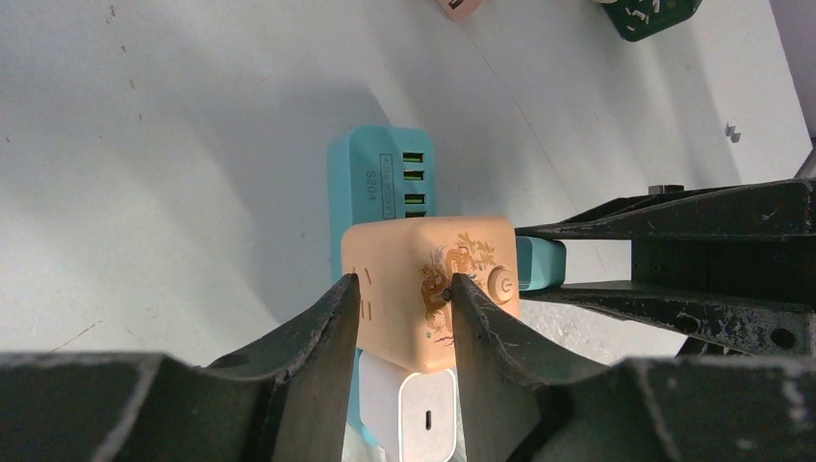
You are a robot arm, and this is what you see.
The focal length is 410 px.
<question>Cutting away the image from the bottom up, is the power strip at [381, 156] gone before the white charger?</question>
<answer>no</answer>
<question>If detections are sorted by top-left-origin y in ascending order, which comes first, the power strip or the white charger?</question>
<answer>the power strip</answer>
